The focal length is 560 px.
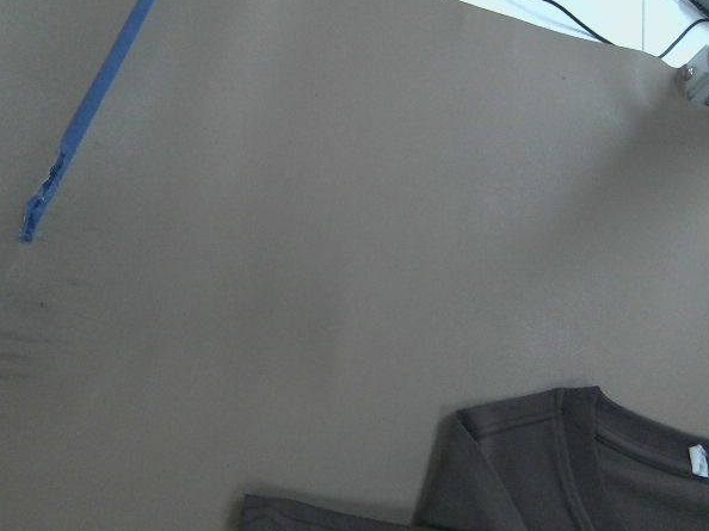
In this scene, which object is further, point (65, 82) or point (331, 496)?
point (65, 82)

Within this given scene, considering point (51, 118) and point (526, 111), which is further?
point (526, 111)

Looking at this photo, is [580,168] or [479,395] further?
[580,168]

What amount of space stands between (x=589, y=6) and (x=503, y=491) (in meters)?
0.513

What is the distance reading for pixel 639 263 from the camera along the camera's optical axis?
34.1cm

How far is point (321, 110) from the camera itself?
344 mm

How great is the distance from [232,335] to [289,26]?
0.688 feet

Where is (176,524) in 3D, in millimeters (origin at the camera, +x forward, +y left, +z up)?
(246, 80, -116)

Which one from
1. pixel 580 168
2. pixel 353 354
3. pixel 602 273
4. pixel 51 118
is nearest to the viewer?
pixel 353 354

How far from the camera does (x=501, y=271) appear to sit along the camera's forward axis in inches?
12.70

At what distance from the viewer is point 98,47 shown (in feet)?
1.099

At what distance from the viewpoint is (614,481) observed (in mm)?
285

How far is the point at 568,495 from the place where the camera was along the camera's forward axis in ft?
0.911

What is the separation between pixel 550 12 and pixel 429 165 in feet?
1.083

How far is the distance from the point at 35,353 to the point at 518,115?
31.5 centimetres

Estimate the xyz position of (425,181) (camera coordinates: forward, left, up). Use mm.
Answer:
(337, -43, 51)

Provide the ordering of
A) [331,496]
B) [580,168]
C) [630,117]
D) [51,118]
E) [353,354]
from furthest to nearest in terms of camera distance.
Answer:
[630,117] → [580,168] → [51,118] → [353,354] → [331,496]

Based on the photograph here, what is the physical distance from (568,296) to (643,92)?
6.98 inches

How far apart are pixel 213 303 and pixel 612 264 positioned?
9.31 inches

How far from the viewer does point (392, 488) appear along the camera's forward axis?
10.51 inches

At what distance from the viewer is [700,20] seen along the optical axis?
0.592 m

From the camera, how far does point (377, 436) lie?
0.275 meters

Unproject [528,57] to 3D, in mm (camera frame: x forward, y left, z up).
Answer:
(390, -121, 145)
